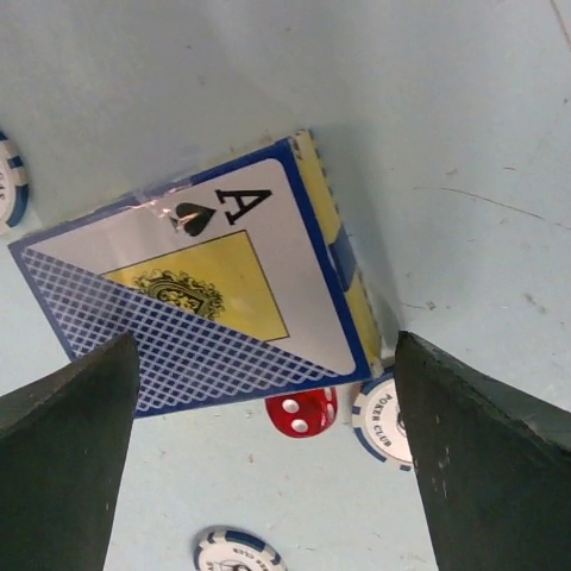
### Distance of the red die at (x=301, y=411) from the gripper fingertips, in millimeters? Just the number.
22

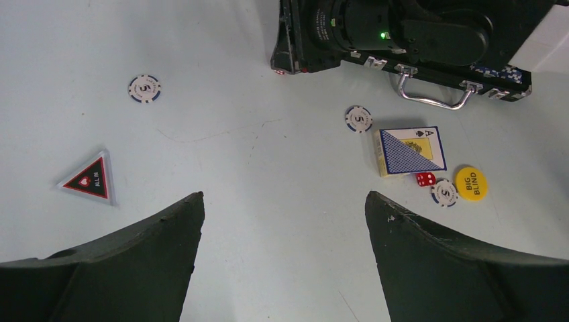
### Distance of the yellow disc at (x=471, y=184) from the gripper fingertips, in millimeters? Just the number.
380

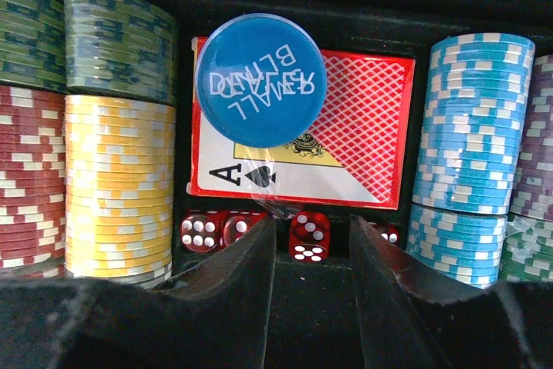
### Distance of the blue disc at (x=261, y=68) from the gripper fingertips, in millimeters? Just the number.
69

